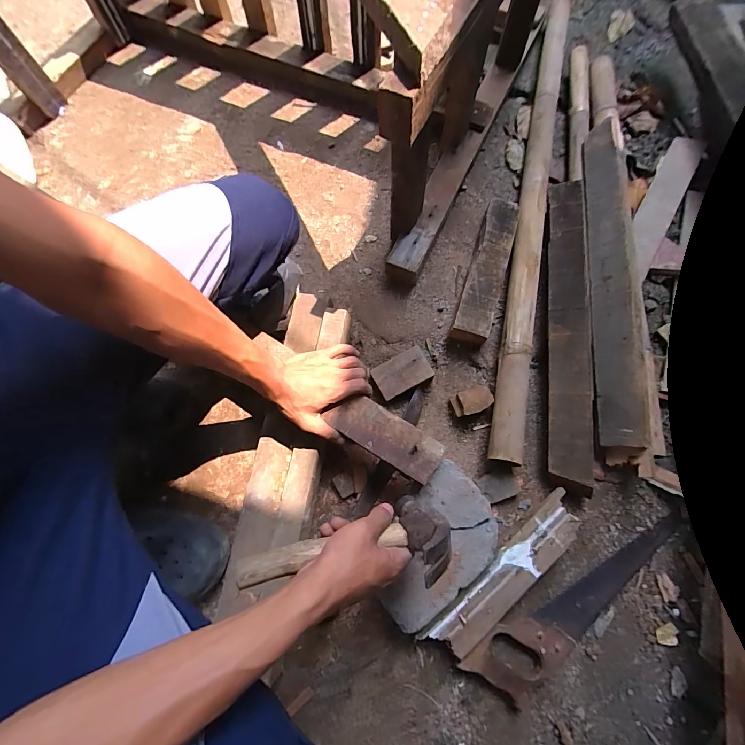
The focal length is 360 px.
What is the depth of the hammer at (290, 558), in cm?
36.9
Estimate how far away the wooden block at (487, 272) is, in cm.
66.1
